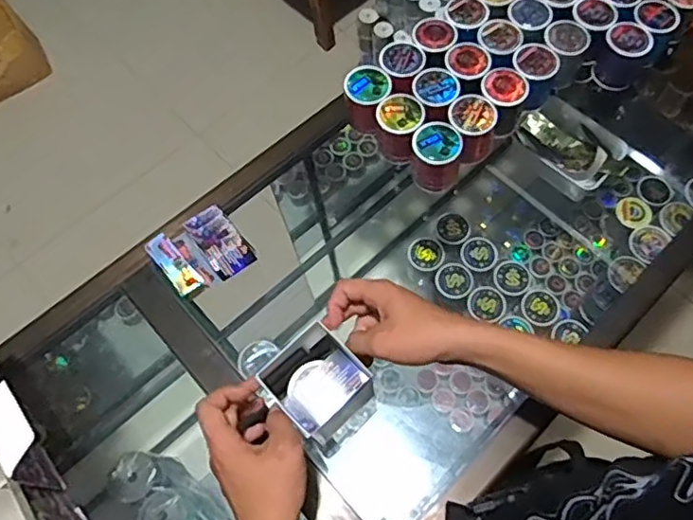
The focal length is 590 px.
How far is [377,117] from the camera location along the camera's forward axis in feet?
2.165

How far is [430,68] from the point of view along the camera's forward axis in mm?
679

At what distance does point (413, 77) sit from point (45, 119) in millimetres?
1494

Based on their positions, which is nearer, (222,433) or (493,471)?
(222,433)

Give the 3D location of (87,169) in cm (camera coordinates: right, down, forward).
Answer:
(-73.8, -26.4, 175.5)

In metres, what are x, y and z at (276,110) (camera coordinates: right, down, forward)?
(-0.213, -0.463, 1.829)

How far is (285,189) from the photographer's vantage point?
1.301 metres

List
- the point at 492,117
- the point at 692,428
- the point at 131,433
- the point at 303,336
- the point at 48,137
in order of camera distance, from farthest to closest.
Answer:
the point at 48,137
the point at 131,433
the point at 492,117
the point at 303,336
the point at 692,428

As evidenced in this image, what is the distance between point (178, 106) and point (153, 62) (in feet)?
0.593

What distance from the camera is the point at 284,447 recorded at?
0.495 meters

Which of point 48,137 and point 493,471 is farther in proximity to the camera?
point 48,137

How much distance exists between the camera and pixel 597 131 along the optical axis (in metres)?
0.967

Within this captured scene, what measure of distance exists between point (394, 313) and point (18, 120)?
1.697 m

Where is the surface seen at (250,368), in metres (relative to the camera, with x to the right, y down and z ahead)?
(-0.120, 0.137, 0.775)

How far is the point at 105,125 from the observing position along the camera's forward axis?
71.11 inches

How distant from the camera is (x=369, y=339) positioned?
516 mm

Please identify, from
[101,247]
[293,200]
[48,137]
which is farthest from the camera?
[48,137]

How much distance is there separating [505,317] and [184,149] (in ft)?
4.015

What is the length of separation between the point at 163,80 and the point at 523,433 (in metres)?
1.700

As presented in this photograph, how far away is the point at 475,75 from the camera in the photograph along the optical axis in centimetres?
66.8

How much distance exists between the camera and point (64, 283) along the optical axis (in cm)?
162.1

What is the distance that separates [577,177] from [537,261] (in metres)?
0.300

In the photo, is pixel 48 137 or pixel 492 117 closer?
pixel 492 117
